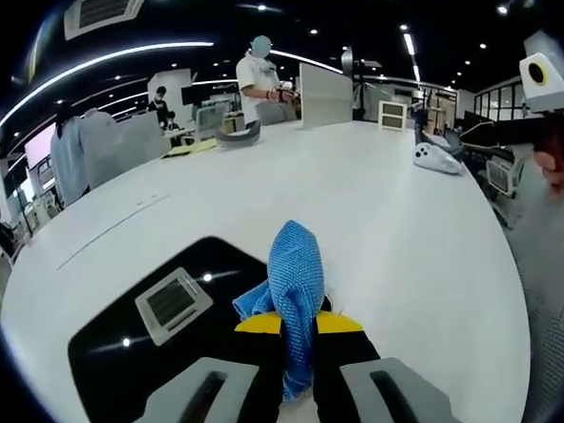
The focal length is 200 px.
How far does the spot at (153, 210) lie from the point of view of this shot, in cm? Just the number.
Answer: 30.8
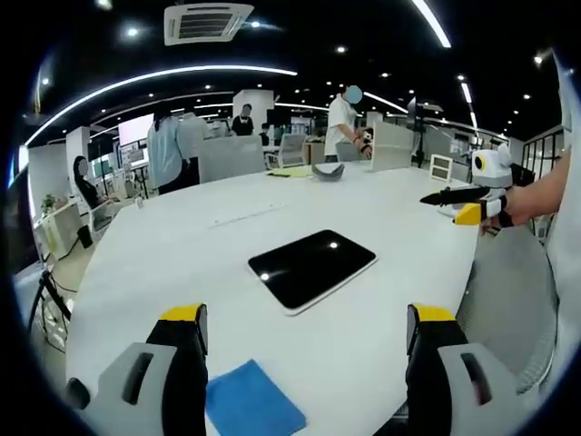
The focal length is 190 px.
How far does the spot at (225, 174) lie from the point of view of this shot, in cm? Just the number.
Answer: 115.9
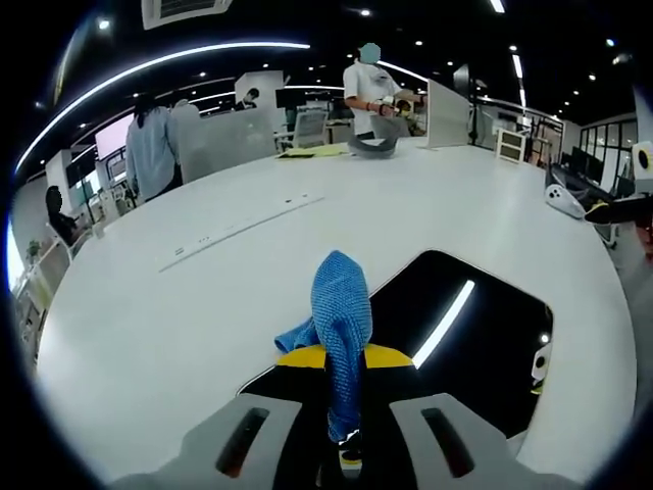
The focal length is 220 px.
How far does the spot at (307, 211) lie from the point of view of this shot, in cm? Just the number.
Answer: 32.2
